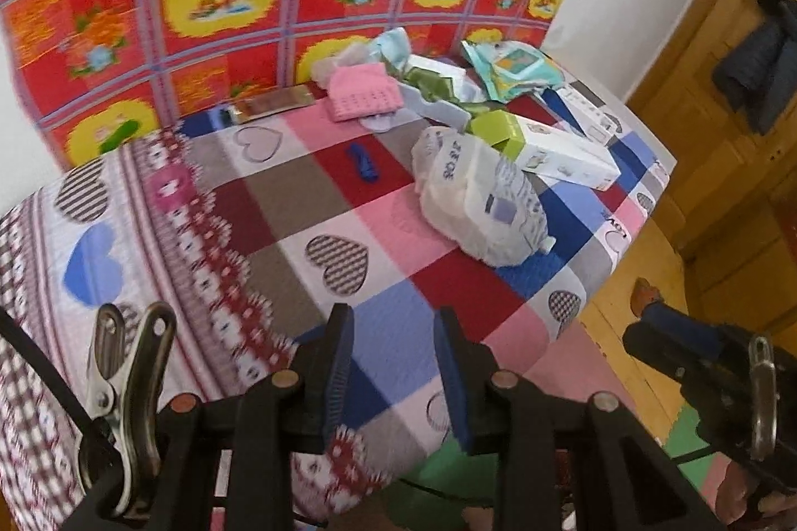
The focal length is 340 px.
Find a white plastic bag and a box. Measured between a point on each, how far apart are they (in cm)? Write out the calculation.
White plastic bag: pixel (477, 199), depth ≈ 26.8 cm
Box: pixel (548, 151), depth ≈ 35.3 cm
Difference across the image ≈ 12.7 cm
Depth difference = 35.3 − 26.8 = 8.5 cm
Total distance = √(difference across the image² + depth difference²) = √(12.7² + 8.5²) = 15.3 cm
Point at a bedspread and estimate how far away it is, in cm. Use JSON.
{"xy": [252, 226], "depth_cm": 27.1}
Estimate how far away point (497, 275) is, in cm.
29.5
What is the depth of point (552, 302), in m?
0.29
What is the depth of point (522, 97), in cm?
48.2
